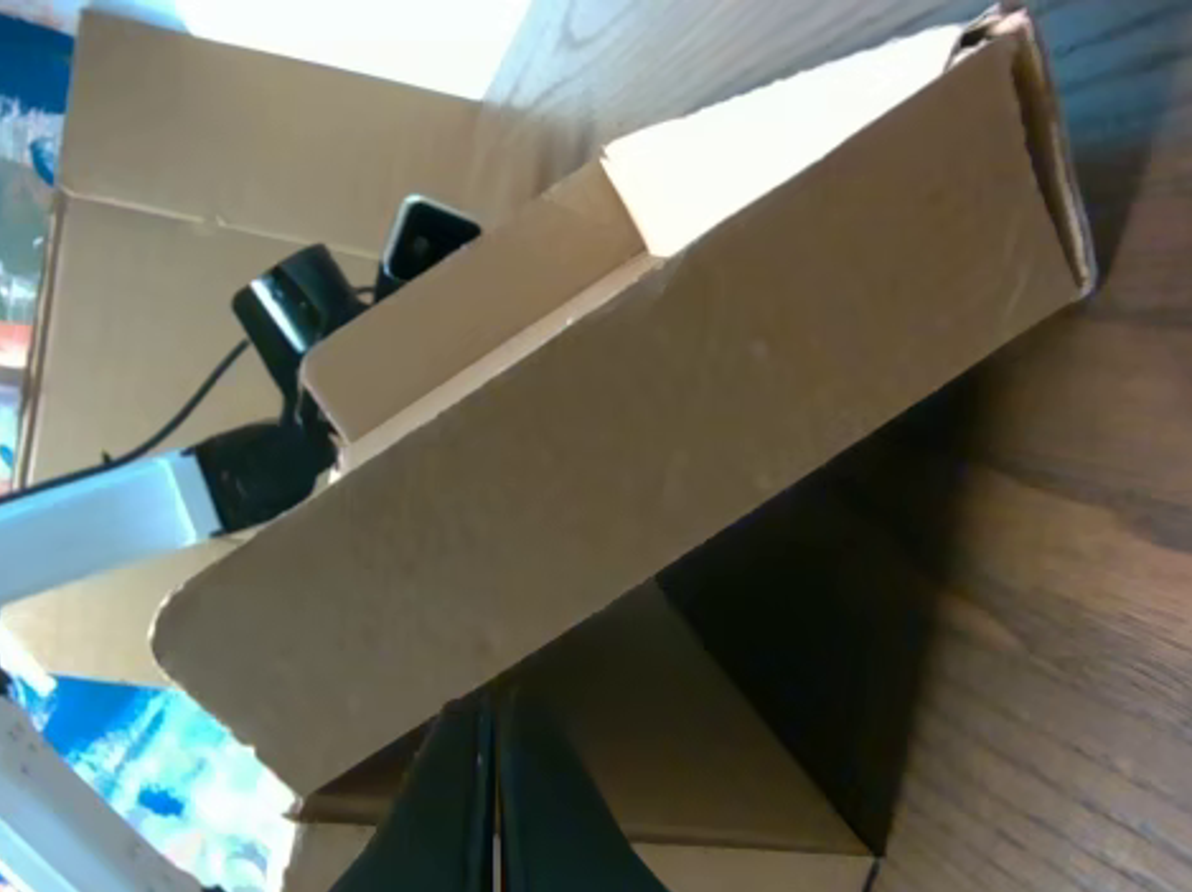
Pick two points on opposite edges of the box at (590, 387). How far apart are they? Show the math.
Physical size ≈ 13.3 cm
Edges: (163, 667), (1048, 89)
Size in the image = √((1048 - 163)² + (667 - 89)²) = 1057 px
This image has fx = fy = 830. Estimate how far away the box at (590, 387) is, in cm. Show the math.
Depth = focal length · physical size / size in the image = 830 · 13.3 / 1057 = 10.4 cm
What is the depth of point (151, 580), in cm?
105.7
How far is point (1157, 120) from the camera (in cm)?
10.8
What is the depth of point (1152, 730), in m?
0.10
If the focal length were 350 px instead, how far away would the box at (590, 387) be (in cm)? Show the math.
Depth = focal length · physical size / size in the image = 350 · 13.3 / 1057 = 4.4 cm
